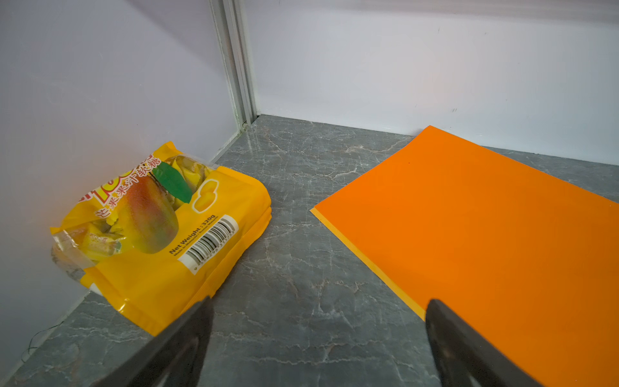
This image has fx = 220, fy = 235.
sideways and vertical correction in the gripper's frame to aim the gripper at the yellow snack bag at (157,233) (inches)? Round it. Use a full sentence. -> The sideways and vertical offset from the gripper's axis to the yellow snack bag at (157,233) is 5 inches to the left and 1 inch down.
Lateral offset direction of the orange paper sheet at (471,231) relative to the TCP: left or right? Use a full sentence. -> From the hand's current position, the orange paper sheet at (471,231) is to the right.
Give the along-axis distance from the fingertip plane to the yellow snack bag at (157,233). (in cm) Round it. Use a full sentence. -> Depth-wise, along the approach, the yellow snack bag at (157,233) lies in front of the fingers by 9 centimetres.
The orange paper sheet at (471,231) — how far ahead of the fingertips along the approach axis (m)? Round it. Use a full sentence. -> Along where the gripper points, the separation between its tips and the orange paper sheet at (471,231) is 0.14 metres.
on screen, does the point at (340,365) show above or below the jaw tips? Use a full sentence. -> In the 2D image, the point at (340,365) is below the jaw tips.
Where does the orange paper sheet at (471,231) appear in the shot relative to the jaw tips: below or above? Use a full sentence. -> The orange paper sheet at (471,231) appears above the jaw tips in the shot.
